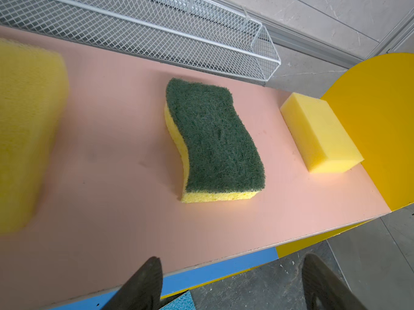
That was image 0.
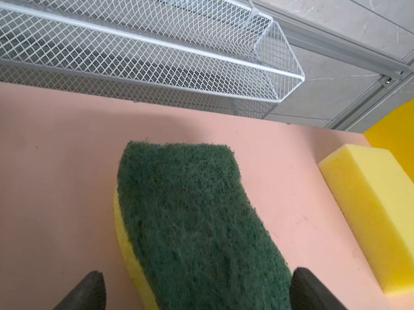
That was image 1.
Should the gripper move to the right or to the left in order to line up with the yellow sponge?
Right.

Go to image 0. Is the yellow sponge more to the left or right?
Left.

